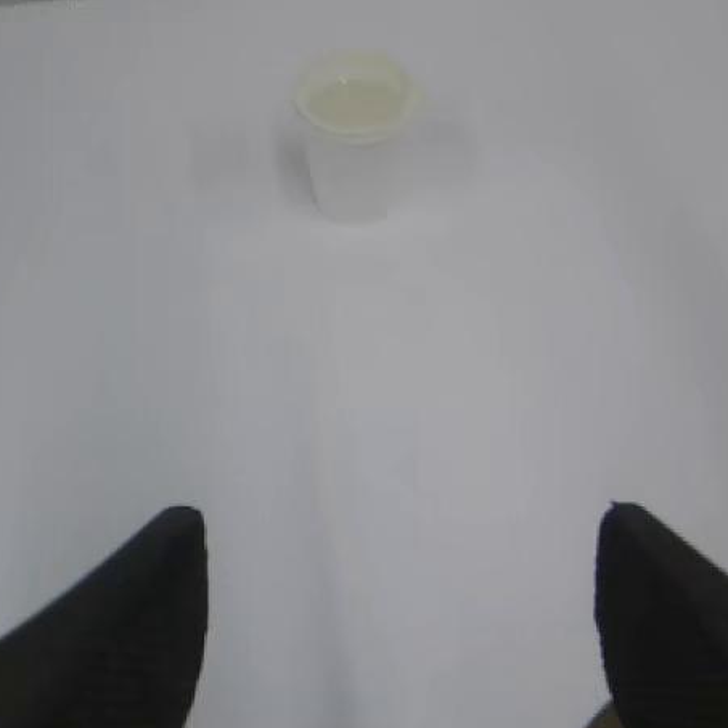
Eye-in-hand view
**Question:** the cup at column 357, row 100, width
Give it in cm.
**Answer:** 6.1

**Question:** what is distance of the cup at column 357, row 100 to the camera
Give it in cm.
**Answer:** 45.9

